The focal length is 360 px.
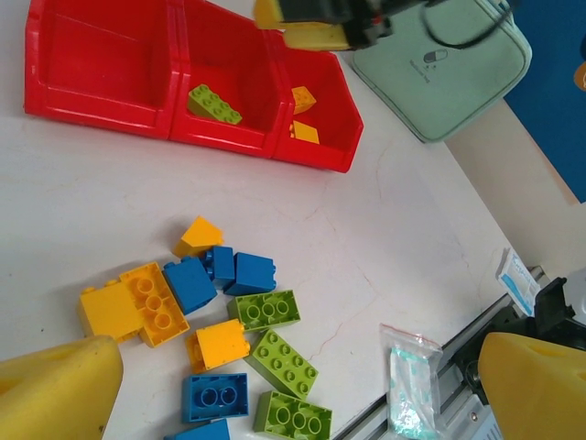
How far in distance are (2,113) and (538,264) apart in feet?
2.95

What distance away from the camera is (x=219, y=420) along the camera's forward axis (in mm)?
263

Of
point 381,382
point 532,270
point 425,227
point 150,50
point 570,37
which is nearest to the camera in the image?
point 381,382

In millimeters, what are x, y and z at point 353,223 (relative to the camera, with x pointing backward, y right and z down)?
(-492, 82, 5)

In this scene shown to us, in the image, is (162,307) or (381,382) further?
(381,382)

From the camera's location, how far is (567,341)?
417mm

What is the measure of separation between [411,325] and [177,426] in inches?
11.98

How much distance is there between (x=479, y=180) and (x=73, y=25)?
0.78 meters

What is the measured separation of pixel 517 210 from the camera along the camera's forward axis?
75.2cm

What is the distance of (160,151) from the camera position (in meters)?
0.38

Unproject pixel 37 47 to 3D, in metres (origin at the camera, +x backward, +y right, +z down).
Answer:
(-0.287, -0.206, -0.139)

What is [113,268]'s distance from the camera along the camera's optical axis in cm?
30.2

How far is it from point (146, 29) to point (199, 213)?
0.24 m

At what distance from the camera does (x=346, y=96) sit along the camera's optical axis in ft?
1.64

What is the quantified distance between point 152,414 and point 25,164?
232mm

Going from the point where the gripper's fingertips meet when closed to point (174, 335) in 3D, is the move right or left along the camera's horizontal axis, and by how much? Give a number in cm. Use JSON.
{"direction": "left", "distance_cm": 9.5}

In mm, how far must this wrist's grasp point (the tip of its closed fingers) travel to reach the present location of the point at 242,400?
230

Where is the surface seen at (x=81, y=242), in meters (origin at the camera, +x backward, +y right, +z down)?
(-0.299, -0.177, 0.019)

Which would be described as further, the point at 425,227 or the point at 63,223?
the point at 425,227

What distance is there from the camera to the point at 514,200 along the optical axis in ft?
2.47

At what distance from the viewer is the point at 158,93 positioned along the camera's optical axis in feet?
1.19

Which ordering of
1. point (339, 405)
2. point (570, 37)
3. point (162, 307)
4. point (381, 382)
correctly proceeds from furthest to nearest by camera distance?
point (570, 37), point (381, 382), point (339, 405), point (162, 307)

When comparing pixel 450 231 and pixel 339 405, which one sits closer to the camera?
pixel 339 405

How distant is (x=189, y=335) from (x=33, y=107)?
236 millimetres

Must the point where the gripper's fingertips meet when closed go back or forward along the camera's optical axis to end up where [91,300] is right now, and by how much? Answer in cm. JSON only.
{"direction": "forward", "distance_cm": 16.1}

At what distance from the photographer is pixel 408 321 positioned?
459 millimetres

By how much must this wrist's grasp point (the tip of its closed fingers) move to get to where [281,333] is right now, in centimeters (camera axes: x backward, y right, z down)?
(-26.2, -1.3, 7.7)
